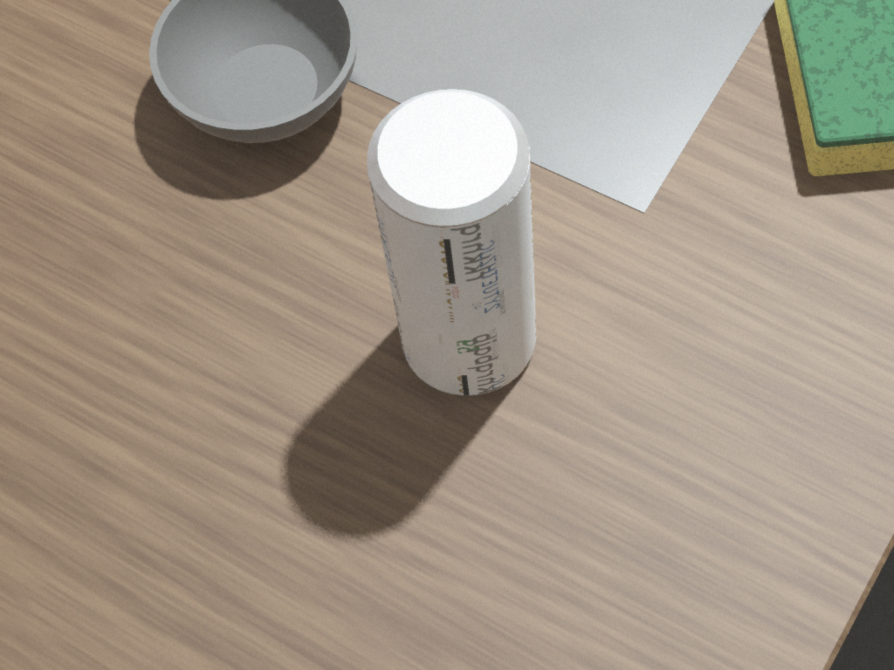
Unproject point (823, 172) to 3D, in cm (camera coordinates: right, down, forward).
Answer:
(15.4, -6.6, 65.9)

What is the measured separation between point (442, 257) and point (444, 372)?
0.288 ft

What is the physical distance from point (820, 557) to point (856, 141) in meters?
0.168

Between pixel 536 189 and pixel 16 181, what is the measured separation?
0.727 feet

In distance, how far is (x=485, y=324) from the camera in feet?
1.884

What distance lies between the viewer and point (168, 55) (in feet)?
2.242

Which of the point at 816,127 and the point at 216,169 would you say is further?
the point at 216,169

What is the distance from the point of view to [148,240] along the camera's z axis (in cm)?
67.1

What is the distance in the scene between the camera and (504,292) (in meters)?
0.562

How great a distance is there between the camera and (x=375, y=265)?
0.658 metres

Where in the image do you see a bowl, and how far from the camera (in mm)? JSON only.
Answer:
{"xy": [253, 64], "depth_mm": 704}

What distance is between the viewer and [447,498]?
609mm

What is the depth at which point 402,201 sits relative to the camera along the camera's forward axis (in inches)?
20.23

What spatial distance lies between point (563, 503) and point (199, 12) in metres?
0.267

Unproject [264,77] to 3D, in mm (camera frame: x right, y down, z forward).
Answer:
(-79, -112, 700)

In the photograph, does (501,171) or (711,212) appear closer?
(501,171)

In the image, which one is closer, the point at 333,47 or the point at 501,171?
the point at 501,171

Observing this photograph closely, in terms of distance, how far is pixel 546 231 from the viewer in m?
0.660
